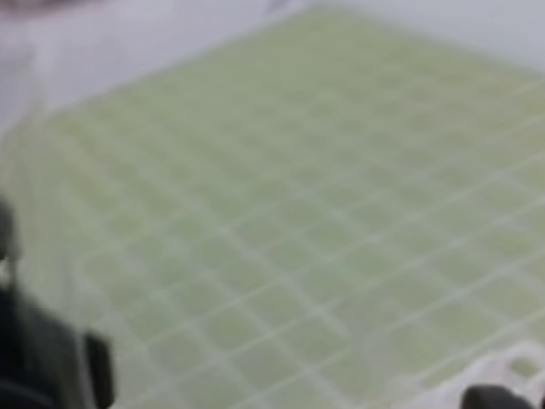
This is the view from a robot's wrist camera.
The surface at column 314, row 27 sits 1.102 meters from the camera.
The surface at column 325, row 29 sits 1.091 meters from the camera.
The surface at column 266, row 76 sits 1.007 meters from the camera.
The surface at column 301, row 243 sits 0.713 meters from the camera.
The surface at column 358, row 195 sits 0.759 meters from the camera.
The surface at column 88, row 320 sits 0.668 meters from the camera.
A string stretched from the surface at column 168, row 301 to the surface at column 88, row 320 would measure 0.061 meters.
